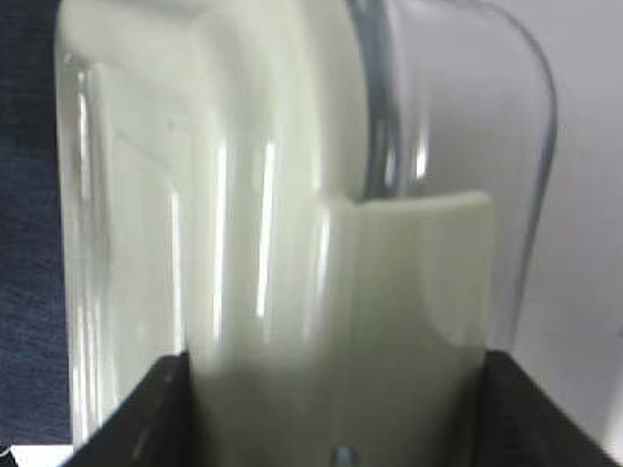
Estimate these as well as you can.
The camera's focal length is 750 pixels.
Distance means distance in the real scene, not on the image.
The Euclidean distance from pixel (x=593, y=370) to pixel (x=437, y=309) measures 65 mm.
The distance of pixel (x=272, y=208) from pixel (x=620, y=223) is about 78 mm.
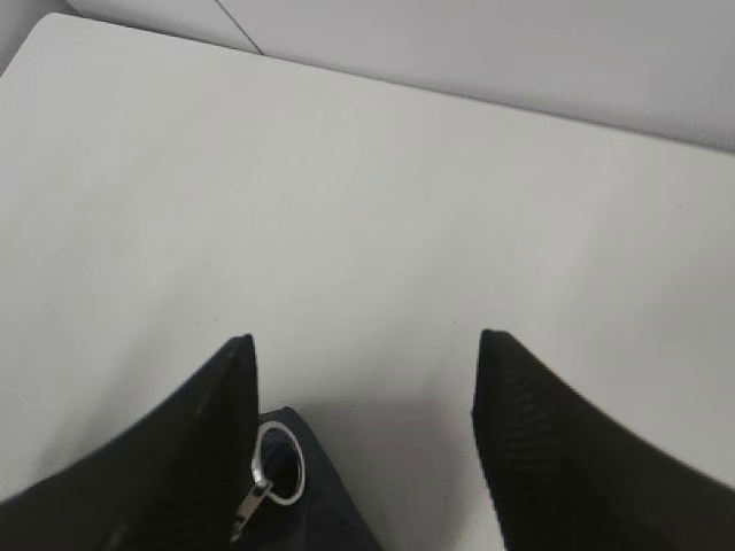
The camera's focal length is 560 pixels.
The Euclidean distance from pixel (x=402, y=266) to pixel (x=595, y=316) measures 113 mm.
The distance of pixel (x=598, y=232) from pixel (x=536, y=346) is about 69 mm.
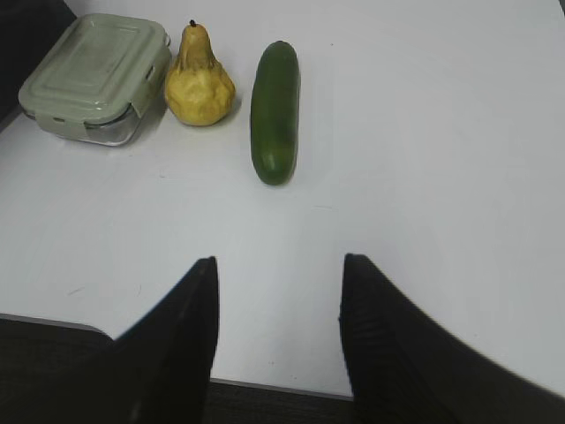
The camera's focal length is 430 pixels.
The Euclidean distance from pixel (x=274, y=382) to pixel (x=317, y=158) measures 210 mm.
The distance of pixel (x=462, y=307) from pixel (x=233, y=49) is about 369 mm.
